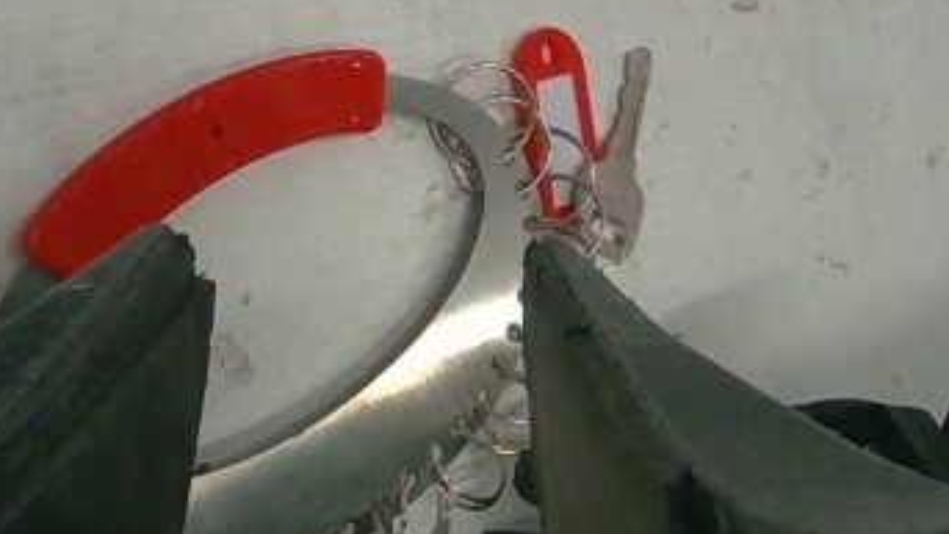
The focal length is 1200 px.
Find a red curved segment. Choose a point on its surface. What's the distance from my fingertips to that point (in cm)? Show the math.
Where the fingertips would meet: pixel (356, 253), depth ≈ 14.9 cm
Red curved segment: pixel (294, 100), depth ≈ 23.5 cm
Ahead = object depth − fingertip depth = 23.5 − 14.9 = 8.6 cm
Right of the fingertips ≈ -1.5 cm
Down from the fingertips ≈ -2.0 cm
Distance = √(ahead² + right² + down²) = √(8.6² + (-1.5)² + (-2.0)²) = 9.0 cm
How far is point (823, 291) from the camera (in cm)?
33.8
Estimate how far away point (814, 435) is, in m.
0.085
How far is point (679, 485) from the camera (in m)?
0.072
